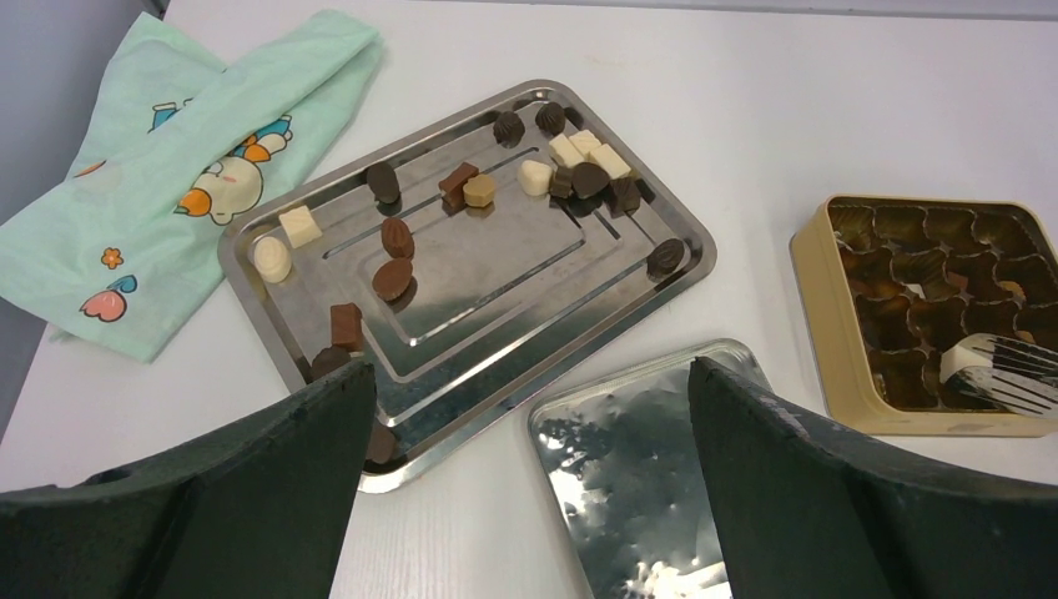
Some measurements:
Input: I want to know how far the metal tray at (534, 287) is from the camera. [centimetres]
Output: 43.7 centimetres
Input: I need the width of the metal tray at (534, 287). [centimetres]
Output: 34.7 centimetres
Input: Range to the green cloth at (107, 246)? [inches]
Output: 15.6 inches
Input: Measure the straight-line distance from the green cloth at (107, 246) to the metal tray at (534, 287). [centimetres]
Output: 32.2 centimetres
